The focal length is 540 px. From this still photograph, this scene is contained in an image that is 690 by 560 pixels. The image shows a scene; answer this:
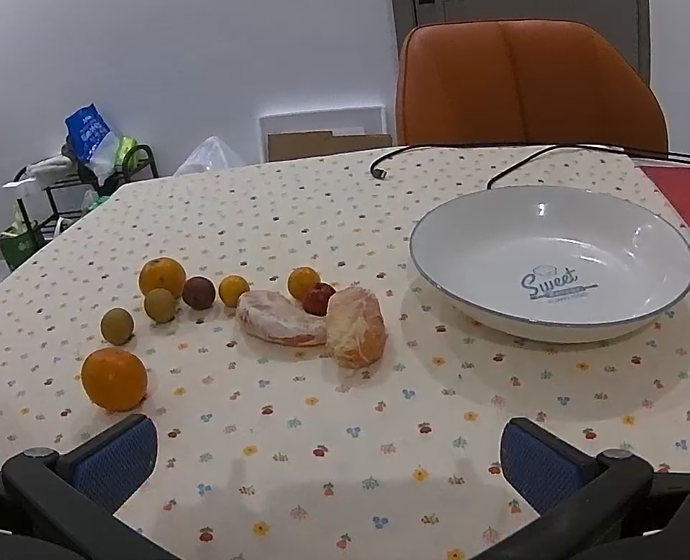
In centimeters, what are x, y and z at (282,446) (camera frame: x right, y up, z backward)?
(-3.3, -8.9, -27.9)

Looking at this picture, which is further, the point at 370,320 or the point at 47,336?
the point at 47,336

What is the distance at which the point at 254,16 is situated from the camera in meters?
1.730

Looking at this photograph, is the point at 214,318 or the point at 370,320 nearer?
the point at 370,320

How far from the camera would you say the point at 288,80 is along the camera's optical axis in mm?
1836

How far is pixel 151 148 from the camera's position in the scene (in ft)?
6.676

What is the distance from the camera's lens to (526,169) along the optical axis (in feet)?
1.949

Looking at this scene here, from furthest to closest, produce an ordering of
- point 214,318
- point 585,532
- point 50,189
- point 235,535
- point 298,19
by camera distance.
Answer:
point 50,189
point 298,19
point 214,318
point 235,535
point 585,532

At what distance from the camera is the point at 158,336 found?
0.391m

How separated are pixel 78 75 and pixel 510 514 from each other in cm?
226.0

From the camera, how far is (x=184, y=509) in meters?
0.246

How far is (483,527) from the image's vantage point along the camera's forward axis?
22.0 cm

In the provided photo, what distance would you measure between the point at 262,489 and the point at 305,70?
1775mm

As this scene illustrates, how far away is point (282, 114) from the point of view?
1887mm

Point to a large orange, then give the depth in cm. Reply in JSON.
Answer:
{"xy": [115, 378], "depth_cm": 30.6}

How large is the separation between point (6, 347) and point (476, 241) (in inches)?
16.12

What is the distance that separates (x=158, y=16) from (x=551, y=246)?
185.9cm

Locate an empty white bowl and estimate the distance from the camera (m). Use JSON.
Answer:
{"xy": [553, 263], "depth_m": 0.401}

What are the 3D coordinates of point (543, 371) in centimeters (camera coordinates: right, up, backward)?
(12.0, -5.5, -30.7)
